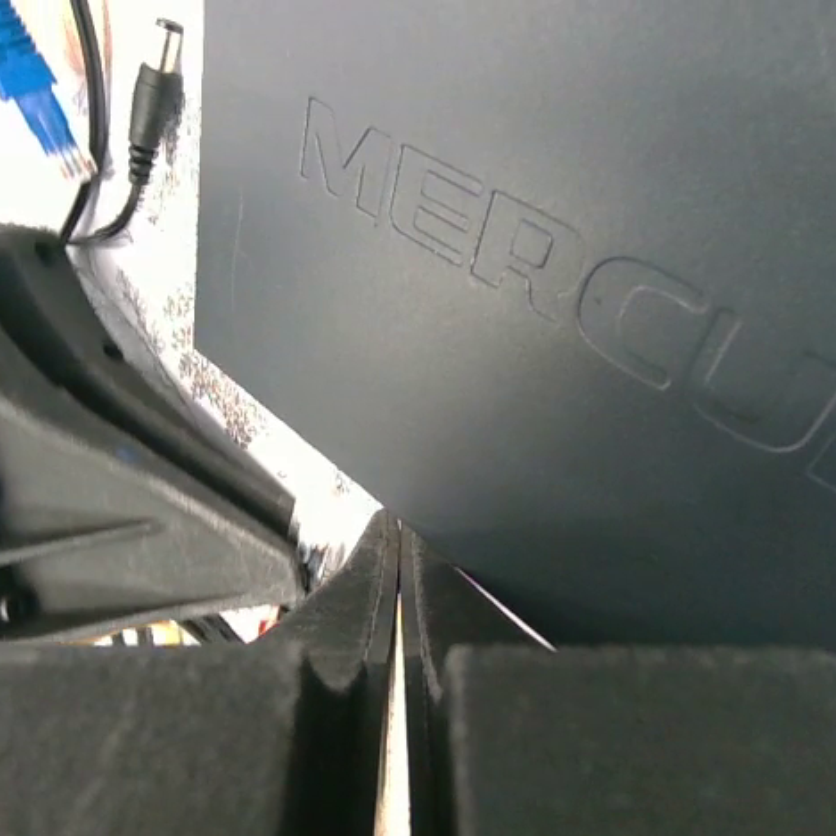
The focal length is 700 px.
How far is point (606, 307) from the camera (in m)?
0.086
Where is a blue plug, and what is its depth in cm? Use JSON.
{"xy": [22, 75], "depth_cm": 16.8}
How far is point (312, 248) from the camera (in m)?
0.111
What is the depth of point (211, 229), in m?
0.125
